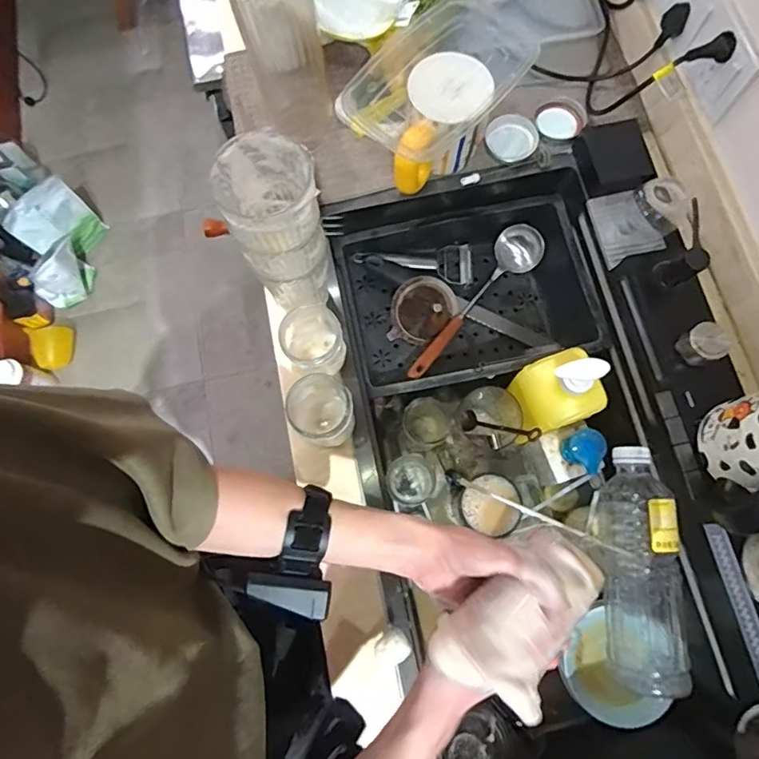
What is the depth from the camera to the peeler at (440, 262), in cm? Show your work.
Edge pixels: (353, 262), (471, 254)
Real span across the view ≈ 17.3 cm
Span in the image = √((471 − 353)² + (262 − 254)²) = 118 px
Focal length ≈ 500 px
Depth = focal length × real span ÷ span in the image = 500 × 17.3 ÷ 118 = 73.3 cm
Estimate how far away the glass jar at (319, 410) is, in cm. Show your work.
Edge pixels: (319, 373), (319, 446)
Real span across the view ≈ 8.0 cm
Span in the image = 446 − 373 = 73 px
Depth = focal length × real span ÷ span in the image = 500 × 8.0 ÷ 73 = 54.8 cm
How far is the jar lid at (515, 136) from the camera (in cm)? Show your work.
Edge pixels: (483, 139), (539, 139)
Real span across the view ≈ 7.4 cm
Span in the image = 539 − 483 = 56 px
Depth = focal length × real span ÷ span in the image = 500 × 7.4 ÷ 56 = 66.1 cm
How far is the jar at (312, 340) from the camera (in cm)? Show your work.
Edge pixels: (312, 305), (312, 373)
Real span across the view ≈ 7.5 cm
Span in the image = 373 − 305 = 68 px
Depth = focal length × real span ÷ span in the image = 500 × 7.5 ÷ 68 = 55.1 cm
